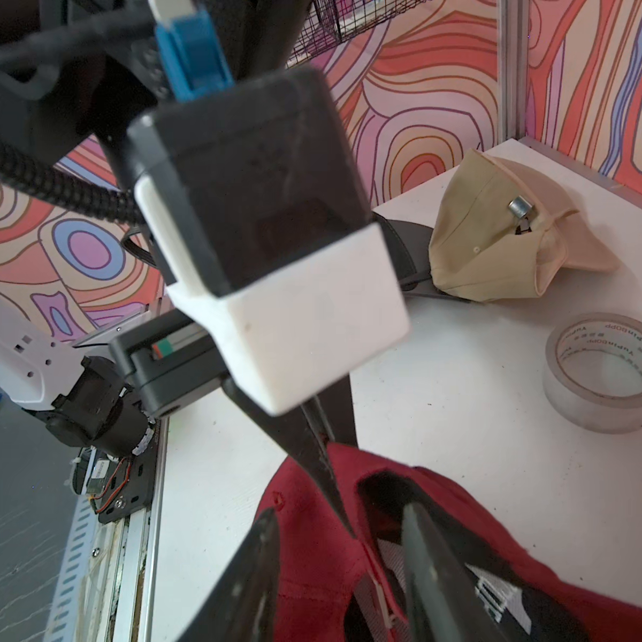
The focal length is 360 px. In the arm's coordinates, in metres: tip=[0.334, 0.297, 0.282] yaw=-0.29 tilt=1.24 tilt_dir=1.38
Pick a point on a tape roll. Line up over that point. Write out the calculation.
Tape roll: at (616, 335)
Spot straight below the gripper: (439, 637)
Offset right in the picture ≈ 0.214 m
Offset up in the picture ≈ 0.212 m
Picture right, in the arm's axes = (cos(yaw), sin(yaw)) = (cos(-0.29), sin(-0.29)) = (0.958, -0.286)
Picture up, in the arm's axes = (-sin(yaw), cos(yaw)) = (0.286, 0.958)
Move = offset right × picture right + offset up × picture up = 0.214 × (0.958, -0.286) + 0.212 × (0.286, 0.958) = (0.266, 0.142) m
New position = tip + move = (0.334, 0.297) + (0.266, 0.142) = (0.600, 0.439) m
Distance to move = √(0.266² + 0.142²) = 0.302 m
Lined up to begin with (within 0.02 m)? 0.302 ≥ 0.02, so no
